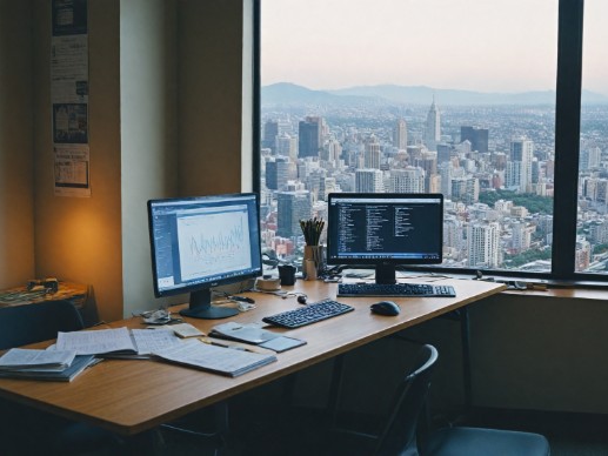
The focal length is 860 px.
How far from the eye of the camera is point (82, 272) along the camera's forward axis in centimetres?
456

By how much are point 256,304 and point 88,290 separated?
1161 mm

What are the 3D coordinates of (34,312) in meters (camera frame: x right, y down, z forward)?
(-1.06, 0.33, 3.43)

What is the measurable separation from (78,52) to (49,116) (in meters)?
0.39

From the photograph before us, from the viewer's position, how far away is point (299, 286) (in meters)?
4.23

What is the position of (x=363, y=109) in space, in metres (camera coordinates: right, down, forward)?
(0.33, -0.65, 4.71)

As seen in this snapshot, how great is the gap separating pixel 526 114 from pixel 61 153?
245 centimetres

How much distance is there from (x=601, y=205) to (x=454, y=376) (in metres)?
1.18

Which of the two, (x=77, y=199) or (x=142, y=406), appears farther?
(x=77, y=199)

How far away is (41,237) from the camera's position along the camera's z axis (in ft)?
15.5

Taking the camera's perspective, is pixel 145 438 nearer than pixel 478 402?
Yes

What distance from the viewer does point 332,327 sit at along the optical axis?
341cm

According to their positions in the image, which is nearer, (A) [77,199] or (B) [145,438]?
(B) [145,438]

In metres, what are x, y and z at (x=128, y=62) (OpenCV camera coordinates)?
(-0.88, -0.83, 4.37)

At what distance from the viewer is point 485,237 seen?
4559 millimetres

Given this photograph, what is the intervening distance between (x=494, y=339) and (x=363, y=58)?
5.46ft

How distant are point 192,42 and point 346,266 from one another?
1499 millimetres

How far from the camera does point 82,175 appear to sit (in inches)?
177

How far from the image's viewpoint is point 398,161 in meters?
4.66

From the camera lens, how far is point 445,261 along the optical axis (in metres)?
4.64

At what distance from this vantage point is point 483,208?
14.9ft
